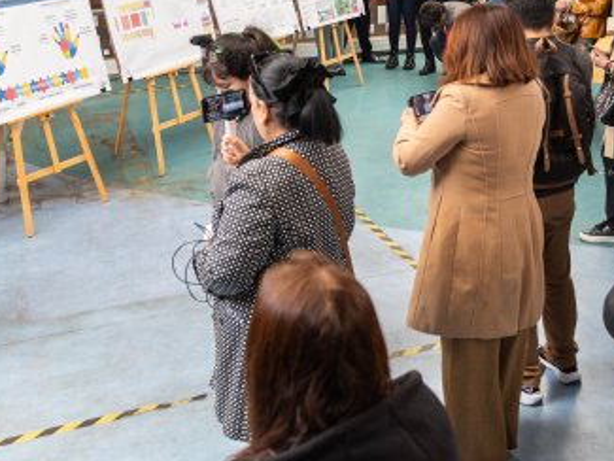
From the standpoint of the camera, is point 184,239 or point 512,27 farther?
point 184,239

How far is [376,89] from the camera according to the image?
8.08m

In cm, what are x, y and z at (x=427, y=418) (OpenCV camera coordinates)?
(19, 29, 134)

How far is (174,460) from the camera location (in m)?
3.35

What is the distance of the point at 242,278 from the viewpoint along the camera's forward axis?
2431 mm

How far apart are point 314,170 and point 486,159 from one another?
1.73 feet

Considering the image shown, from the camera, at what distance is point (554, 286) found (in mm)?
3313

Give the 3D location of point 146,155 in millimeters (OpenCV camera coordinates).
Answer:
(-1213, -583, 6717)

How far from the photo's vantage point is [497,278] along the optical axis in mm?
2642

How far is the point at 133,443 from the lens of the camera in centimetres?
347

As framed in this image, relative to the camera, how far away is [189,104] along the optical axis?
798 centimetres

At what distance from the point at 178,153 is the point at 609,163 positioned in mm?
3413

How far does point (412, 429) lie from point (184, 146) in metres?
5.82

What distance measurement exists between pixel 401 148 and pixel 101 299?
8.18 ft

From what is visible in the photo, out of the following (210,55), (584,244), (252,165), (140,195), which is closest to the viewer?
(252,165)

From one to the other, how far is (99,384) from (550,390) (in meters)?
1.92

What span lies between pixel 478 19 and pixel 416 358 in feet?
5.99

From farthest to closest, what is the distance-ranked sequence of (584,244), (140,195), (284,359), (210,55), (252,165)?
(140,195)
(584,244)
(210,55)
(252,165)
(284,359)

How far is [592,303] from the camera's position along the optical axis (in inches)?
163

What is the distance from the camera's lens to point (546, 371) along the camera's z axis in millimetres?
3642

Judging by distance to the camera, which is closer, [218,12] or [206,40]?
[206,40]

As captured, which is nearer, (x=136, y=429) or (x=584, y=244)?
(x=136, y=429)

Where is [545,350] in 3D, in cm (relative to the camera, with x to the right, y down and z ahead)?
(102, 51, 361)
